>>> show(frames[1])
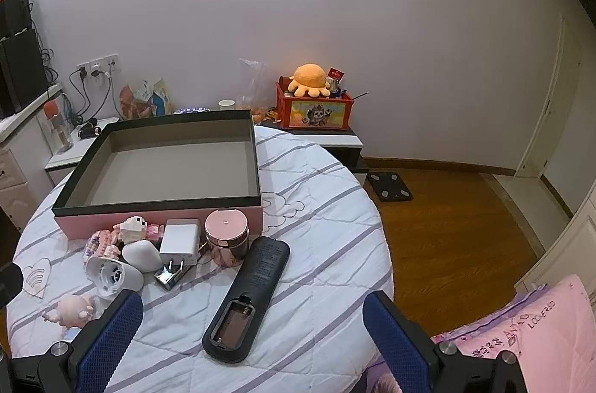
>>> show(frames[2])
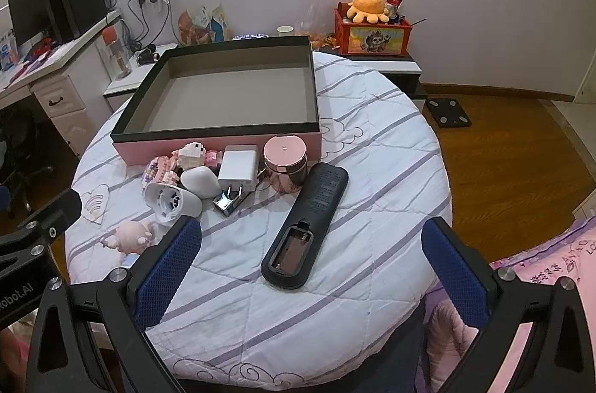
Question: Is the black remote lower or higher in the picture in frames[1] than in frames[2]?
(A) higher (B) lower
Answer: (B) lower

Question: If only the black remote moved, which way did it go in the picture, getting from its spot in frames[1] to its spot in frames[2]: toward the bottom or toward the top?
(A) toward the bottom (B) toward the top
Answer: (B) toward the top

